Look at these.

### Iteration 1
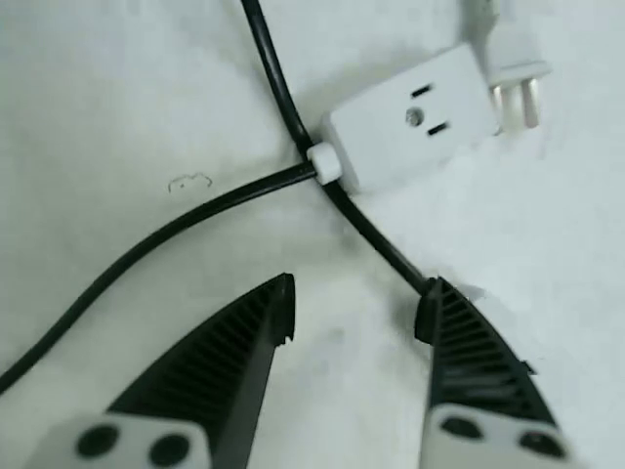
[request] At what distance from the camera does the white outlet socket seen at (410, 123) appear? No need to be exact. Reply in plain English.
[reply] The white outlet socket seen at (410, 123) is at a depth of 136 mm.
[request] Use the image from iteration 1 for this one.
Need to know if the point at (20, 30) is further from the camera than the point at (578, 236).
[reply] no

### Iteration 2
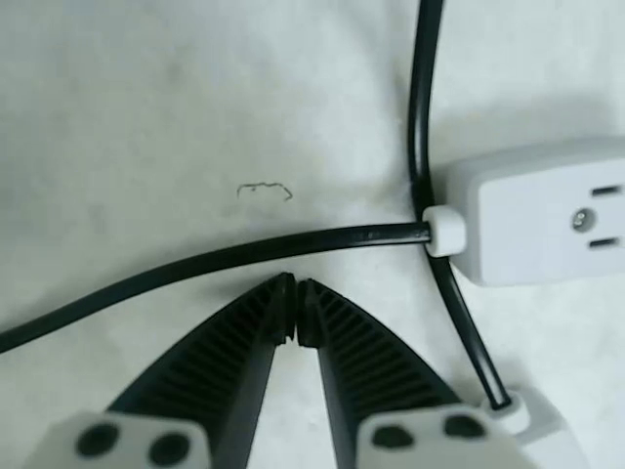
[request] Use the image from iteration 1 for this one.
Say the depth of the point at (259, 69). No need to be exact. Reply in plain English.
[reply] In camera coordinates, the point at (259, 69) has a depth of 148 mm.

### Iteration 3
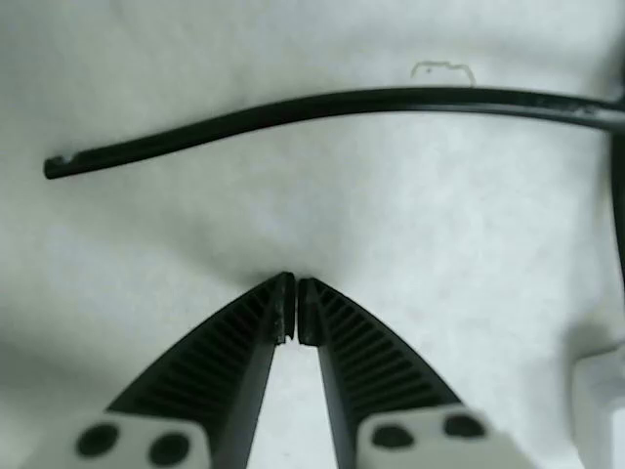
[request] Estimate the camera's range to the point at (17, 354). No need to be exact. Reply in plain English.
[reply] In camera coordinates, the point at (17, 354) has a depth of 139 mm.
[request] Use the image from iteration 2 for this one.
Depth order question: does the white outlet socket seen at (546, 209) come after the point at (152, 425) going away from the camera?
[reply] yes

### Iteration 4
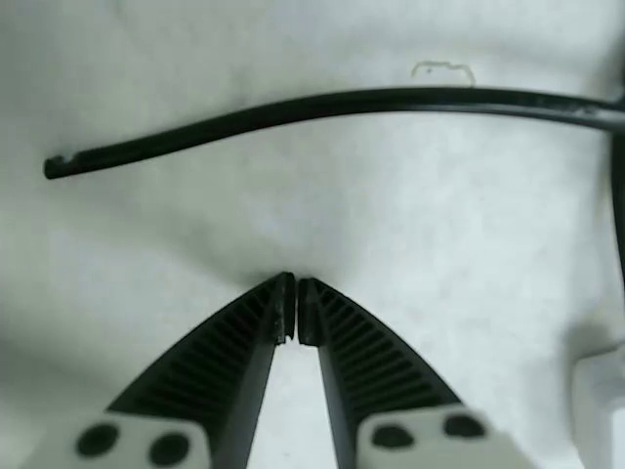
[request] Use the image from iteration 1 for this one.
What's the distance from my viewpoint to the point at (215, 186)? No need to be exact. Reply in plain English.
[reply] The distance between the lens and the point at (215, 186) is 148 mm.
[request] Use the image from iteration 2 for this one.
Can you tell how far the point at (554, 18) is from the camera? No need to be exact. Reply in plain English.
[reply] Seen from the camera, the point at (554, 18) lies at a depth of 106 mm.
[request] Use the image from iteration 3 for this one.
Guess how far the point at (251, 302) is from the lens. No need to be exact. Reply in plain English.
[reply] Looking through the camera, the point at (251, 302) is about 111 mm away.
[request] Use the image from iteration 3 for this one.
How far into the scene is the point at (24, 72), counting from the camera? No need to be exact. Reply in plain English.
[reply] Looking through the camera, the point at (24, 72) is about 99 mm away.
